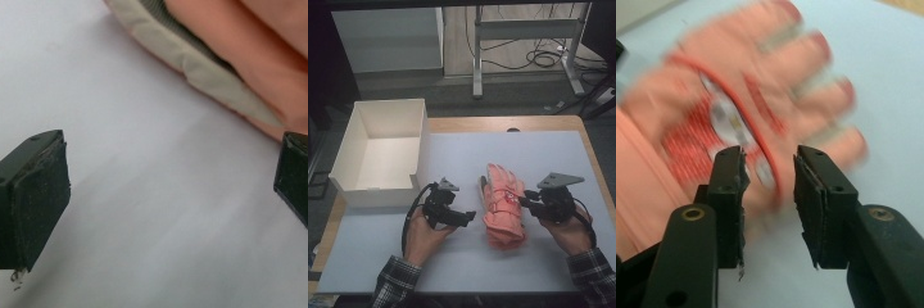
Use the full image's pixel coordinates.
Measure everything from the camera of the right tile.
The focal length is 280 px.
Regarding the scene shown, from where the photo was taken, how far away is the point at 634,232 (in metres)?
0.100

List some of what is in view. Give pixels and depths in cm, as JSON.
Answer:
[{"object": "blurred glove", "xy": [685, 128], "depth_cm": 15.4}]

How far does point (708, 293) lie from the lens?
4.7 centimetres

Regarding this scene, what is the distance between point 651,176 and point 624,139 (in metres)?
0.028

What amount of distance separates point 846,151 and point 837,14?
0.210 metres

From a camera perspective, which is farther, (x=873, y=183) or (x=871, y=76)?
(x=871, y=76)

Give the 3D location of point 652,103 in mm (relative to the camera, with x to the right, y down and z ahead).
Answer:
(-64, -28, 146)

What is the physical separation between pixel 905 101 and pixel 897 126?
0.030m

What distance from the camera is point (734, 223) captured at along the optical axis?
3.00 inches

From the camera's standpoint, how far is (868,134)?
0.738ft

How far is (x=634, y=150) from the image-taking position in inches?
5.19

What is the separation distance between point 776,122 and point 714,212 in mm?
107

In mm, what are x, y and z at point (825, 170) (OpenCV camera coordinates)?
(17, 5, 88)

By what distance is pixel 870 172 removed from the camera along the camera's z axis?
0.668 ft

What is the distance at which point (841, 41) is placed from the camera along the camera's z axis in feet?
0.961

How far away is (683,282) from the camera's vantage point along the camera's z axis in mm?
48

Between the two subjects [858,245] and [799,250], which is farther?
[799,250]

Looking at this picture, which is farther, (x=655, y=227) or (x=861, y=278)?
(x=655, y=227)
